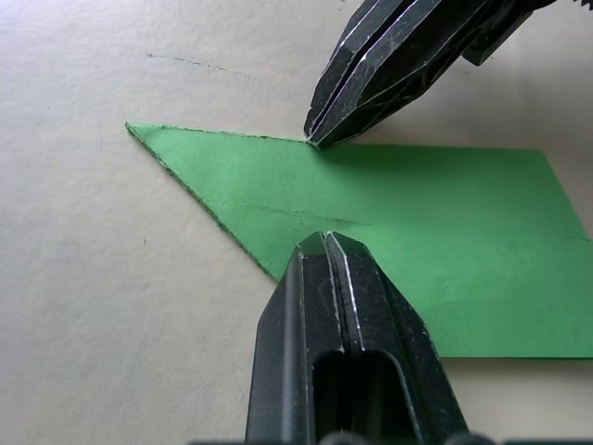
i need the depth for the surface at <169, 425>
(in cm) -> About 7.9 cm.
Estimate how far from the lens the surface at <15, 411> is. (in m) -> Depth: 0.077 m.
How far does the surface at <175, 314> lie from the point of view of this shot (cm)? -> 9.1 cm from the camera.
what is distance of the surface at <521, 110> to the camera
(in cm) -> Close to 14.9 cm.
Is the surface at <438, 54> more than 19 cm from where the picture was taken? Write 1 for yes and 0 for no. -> 0
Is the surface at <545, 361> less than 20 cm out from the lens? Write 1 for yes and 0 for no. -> 1
